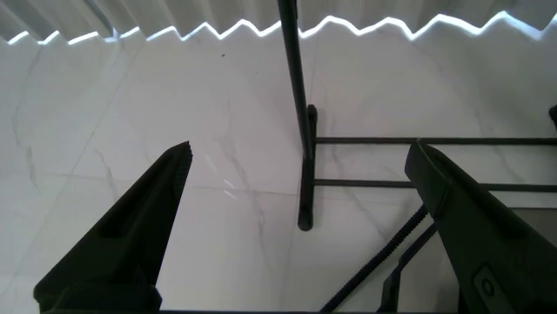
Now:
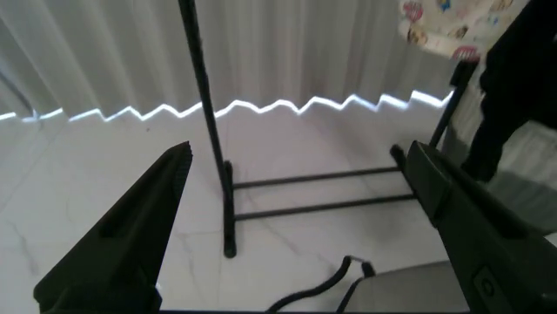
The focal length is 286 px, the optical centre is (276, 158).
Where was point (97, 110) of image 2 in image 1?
[173, 27]
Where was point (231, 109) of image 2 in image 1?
[323, 27]
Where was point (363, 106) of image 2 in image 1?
[517, 31]
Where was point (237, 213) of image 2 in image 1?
[317, 177]
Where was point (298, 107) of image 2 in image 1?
[414, 29]
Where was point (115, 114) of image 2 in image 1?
[191, 32]
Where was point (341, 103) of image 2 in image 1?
[481, 25]
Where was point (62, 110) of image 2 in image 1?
[139, 28]
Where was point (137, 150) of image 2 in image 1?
[211, 80]
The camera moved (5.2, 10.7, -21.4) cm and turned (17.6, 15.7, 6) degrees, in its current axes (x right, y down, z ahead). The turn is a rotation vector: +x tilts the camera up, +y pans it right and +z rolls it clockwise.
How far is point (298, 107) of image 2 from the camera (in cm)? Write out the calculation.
Same point in image 1: (414, 29)
Lens distortion: small
With the camera's turn undone = (414, 29) rotated by (-17.6, -15.7, -6) degrees = (312, 123)
Disparity in y = 123 - 107 = 16 px
Pixels from centre = 123 - 158 = -35 px
Depth = (focal length * move down - pixels from centre * move ahead) / disparity = (286 * 10.7 - (-35) * (-21.4)) / 16 = (3060.2 - 749) / 16 = 2311.2 / 16 = 144.4 cm
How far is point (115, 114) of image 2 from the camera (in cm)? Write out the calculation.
Same point in image 1: (191, 32)
Lens distortion: small
With the camera's turn undone = (191, 32) rotated by (-17.6, -15.7, -6) degrees = (98, 132)
Disparity in y = 132 - 114 = 18 px
Pixels from centre = 132 - 158 = -26 px
Depth = (focal length * move down - pixels from centre * move ahead) / disparity = (286 * 10.7 - (-26) * (-21.4)) / 18 = (3060.2 - 556.4) / 18 = 2503.8 / 18 = 139.1 cm
